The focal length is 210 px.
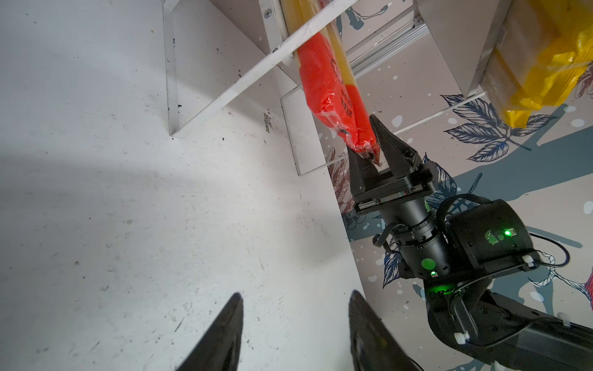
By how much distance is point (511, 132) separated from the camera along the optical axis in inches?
19.32

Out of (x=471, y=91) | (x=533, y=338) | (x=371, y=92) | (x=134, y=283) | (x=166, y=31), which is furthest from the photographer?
(x=371, y=92)

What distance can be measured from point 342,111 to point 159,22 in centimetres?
29.1

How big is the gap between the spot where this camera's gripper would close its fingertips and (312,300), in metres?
0.308

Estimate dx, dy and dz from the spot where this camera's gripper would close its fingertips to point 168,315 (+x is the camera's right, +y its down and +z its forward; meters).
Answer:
(-0.110, 0.058, 0.087)

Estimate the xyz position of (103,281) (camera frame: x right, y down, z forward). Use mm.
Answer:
(-142, 70, 155)

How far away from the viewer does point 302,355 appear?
0.299 metres

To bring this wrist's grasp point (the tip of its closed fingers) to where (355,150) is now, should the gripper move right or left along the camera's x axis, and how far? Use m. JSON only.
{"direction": "right", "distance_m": 0.070}

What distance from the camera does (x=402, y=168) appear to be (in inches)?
9.06

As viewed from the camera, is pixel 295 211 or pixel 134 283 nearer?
pixel 134 283

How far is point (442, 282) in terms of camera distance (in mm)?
248

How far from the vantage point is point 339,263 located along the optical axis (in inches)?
19.86

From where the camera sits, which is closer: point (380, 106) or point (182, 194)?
point (182, 194)

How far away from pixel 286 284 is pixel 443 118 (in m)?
0.575

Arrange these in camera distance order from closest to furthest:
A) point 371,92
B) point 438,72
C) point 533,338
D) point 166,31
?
point 533,338
point 166,31
point 438,72
point 371,92

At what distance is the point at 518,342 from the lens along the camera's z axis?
0.707ft

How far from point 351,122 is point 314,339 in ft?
1.048

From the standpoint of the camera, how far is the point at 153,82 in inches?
9.65

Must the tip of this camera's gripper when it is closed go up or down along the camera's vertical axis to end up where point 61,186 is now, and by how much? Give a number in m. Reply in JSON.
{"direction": "up", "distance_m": 0.047}

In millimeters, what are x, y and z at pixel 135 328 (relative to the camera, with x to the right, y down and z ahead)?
(-123, 107, 161)

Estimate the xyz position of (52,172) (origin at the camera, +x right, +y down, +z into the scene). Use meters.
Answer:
(-0.175, -0.005, 0.151)

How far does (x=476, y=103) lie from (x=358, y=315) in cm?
67.2

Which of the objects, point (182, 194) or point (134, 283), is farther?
point (182, 194)

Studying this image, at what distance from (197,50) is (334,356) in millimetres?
530

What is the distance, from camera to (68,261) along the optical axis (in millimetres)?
144

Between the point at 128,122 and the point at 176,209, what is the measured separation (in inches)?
3.62

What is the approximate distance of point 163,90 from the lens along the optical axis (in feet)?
0.829
